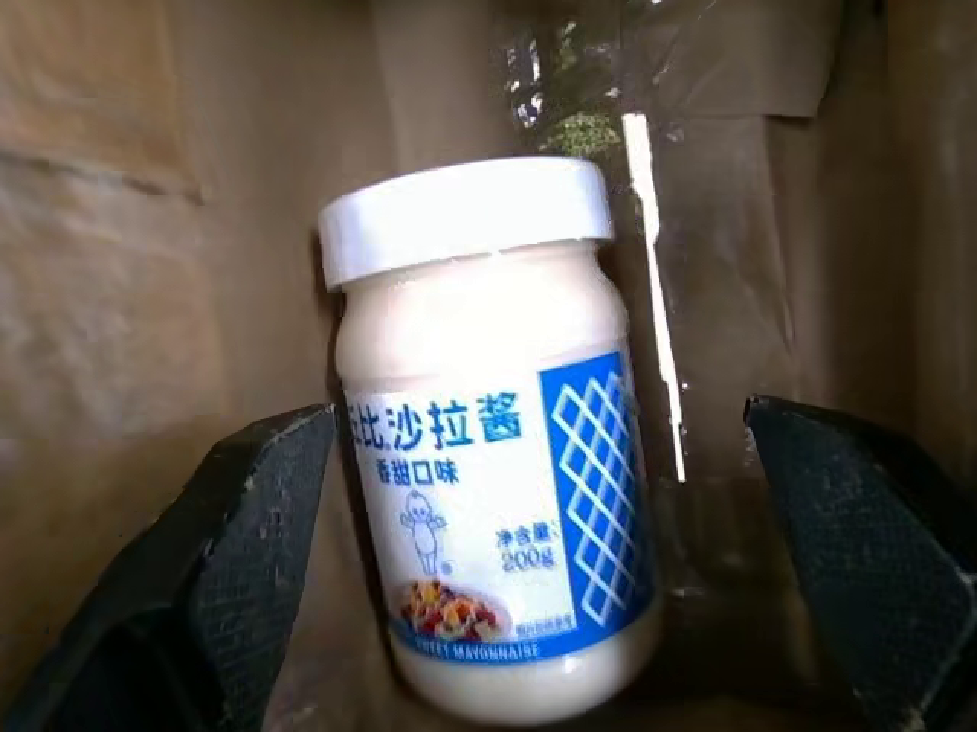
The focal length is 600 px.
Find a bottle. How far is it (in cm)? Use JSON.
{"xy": [489, 459], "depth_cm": 10.0}
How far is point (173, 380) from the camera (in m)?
0.092
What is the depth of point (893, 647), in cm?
6.7
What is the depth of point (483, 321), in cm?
10.0
